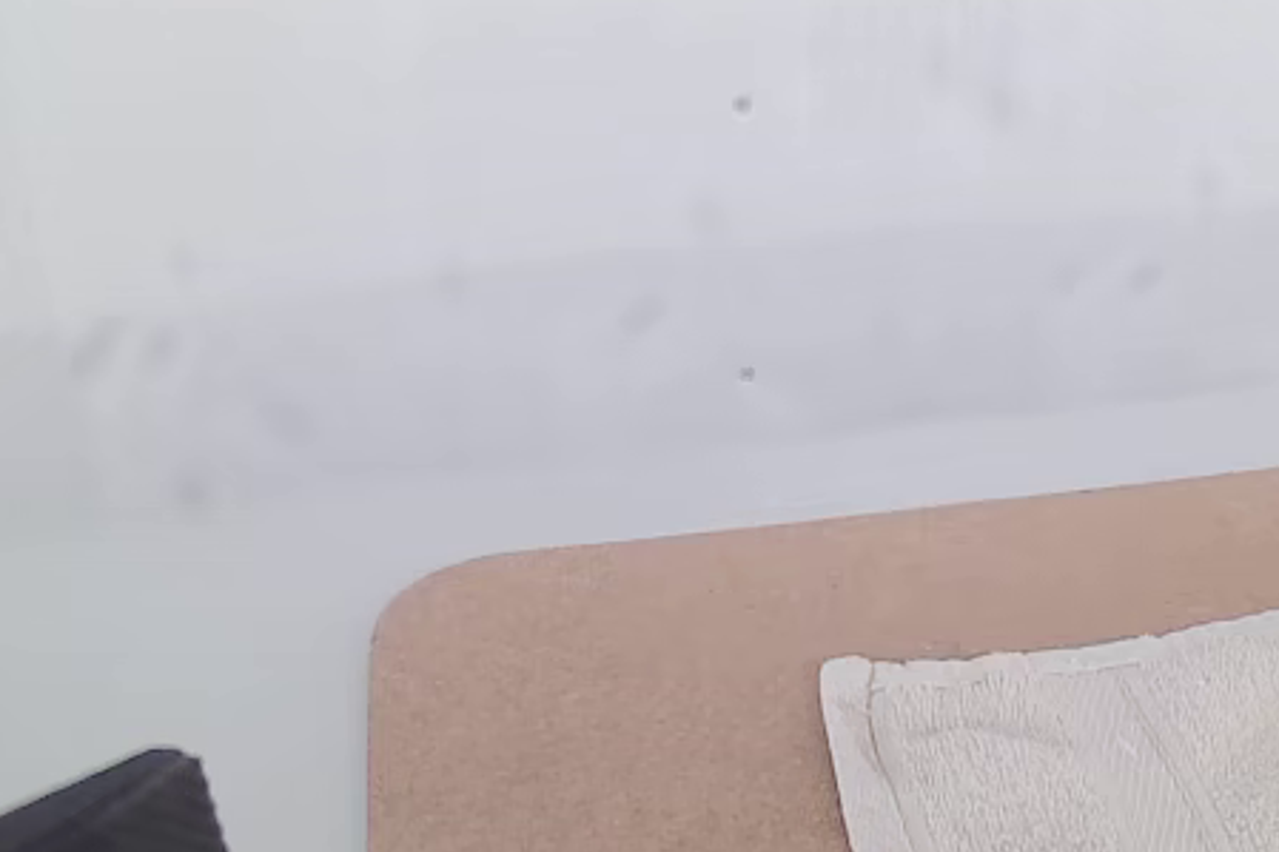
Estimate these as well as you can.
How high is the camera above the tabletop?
It's 29.5 cm up.
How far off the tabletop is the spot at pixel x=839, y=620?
It's 0.0 cm up.
